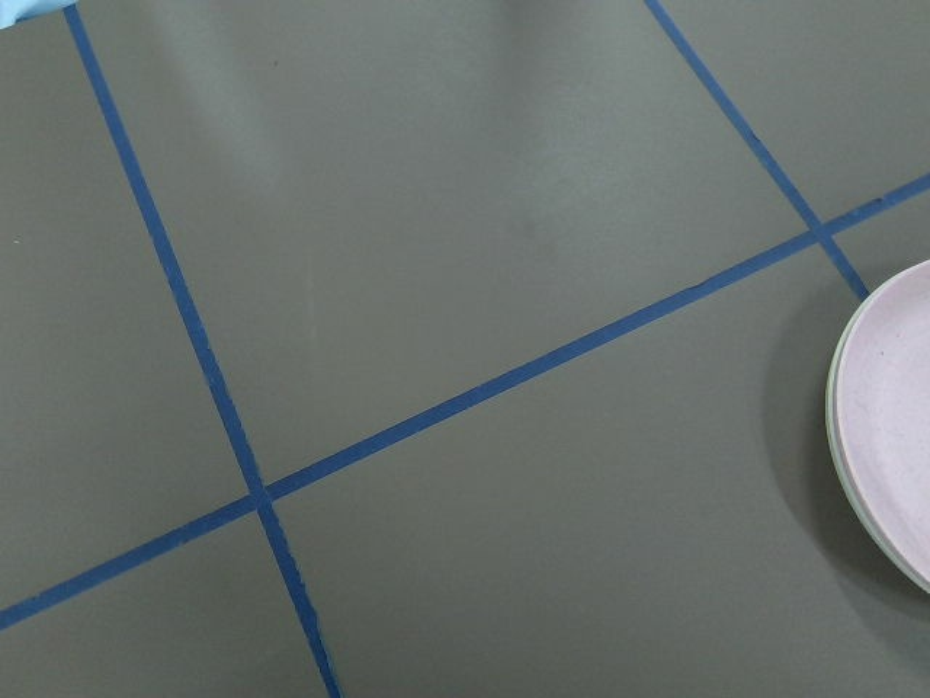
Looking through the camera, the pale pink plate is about 41.6 cm away.
